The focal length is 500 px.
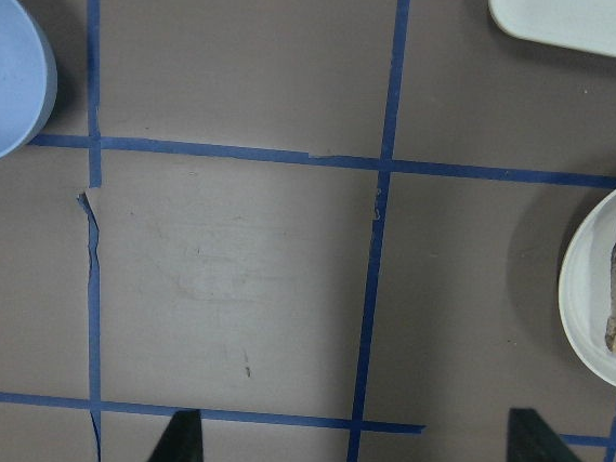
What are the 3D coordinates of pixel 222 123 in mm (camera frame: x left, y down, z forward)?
(70, -87, 411)

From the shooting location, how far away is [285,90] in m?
0.406

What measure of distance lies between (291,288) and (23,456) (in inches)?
11.90

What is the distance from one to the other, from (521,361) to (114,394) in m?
0.369

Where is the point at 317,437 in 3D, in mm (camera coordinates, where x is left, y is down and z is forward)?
(-9, 192, 461)

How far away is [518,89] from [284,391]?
326 mm

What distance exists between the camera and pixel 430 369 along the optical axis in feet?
1.470

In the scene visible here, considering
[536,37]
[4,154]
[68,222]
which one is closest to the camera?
[4,154]

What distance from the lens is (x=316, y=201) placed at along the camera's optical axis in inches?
16.61

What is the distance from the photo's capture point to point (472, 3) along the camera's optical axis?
15.50 inches

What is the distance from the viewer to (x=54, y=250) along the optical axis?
431 mm

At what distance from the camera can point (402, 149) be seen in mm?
414

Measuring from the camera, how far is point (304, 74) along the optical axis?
404 millimetres

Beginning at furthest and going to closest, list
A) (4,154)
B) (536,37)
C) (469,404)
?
(469,404)
(536,37)
(4,154)

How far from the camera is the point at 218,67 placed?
1.324 ft

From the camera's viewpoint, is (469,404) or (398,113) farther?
(469,404)

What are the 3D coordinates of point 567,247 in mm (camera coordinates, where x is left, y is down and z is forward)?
(-222, 14, 427)

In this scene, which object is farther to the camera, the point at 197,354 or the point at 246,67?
the point at 197,354

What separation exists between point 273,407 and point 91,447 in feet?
0.575

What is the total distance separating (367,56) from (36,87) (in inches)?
10.34

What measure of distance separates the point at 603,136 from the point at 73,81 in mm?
433

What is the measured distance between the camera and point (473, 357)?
44.6 cm

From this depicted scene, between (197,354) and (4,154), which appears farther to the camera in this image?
(197,354)
